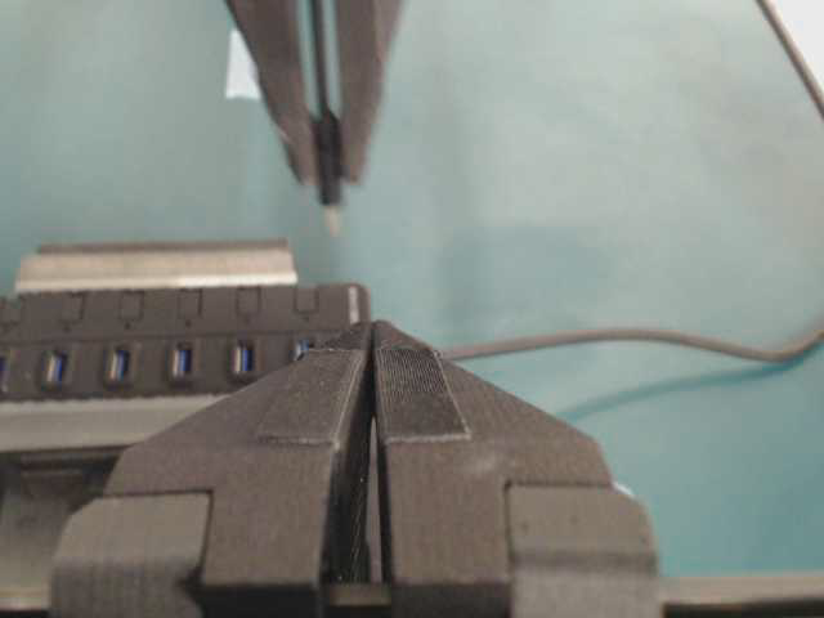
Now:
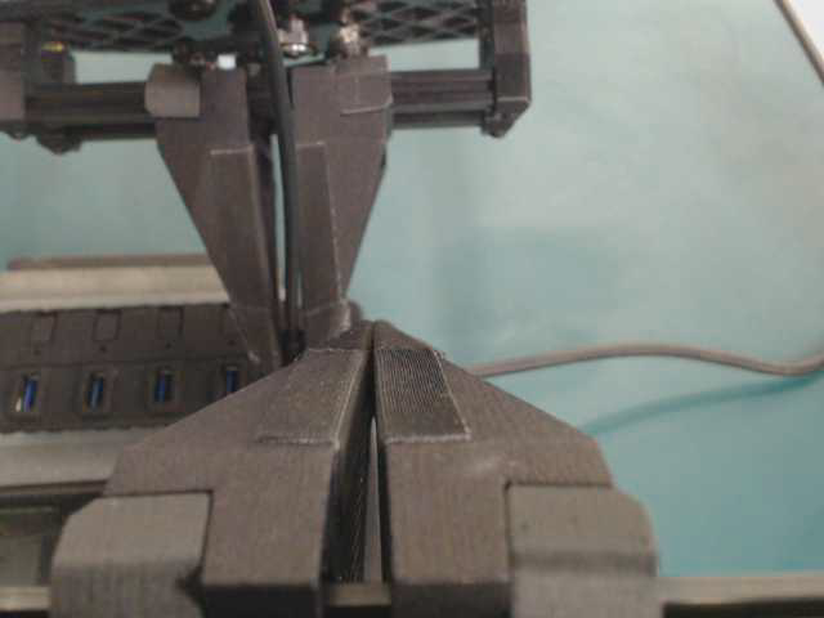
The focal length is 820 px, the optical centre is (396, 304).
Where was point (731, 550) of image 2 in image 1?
[716, 520]
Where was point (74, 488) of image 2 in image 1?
[102, 452]
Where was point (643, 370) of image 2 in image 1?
[633, 354]
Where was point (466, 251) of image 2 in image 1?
[466, 244]
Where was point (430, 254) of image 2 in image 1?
[432, 246]
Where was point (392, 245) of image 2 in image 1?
[396, 238]
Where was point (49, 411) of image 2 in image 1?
[78, 381]
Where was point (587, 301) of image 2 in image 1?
[581, 291]
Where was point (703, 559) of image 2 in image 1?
[689, 528]
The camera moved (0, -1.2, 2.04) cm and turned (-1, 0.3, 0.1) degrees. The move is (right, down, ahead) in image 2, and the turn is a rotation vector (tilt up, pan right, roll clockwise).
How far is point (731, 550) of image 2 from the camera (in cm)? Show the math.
Match in image 1: (716, 520)
Lens distortion: small
Without the rotation = (716, 520) rotated by (1, -0.3, -0.1) degrees = (710, 504)
Parallax in y = 504 − 550 = -46 px
Pixels from centre = 504 − 304 = 200 px
Depth = (focal length × move down − pixels from centre × move ahead) ÷ parallax = (820 × (-1.2) − 200 × 2.04) ÷ (-46) = (-984 − 408) ÷ (-46) = -1392 ÷ (-46) = 30.3 cm
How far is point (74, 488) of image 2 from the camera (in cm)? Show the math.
Match in image 1: (102, 452)
Lens distortion: small
Without the rotation = (102, 452) rotated by (1, -0.3, -0.1) degrees = (98, 438)
Parallax in y = 438 − 488 = -50 px
Pixels from centre = 438 − 304 = 134 px
Depth = (focal length × move down − pixels from centre × move ahead) ÷ parallax = (820 × (-1.2) − 134 × 2.04) ÷ (-50) = (-984 − 273.36) ÷ (-50) = -1257.36 ÷ (-50) = 25.1 cm
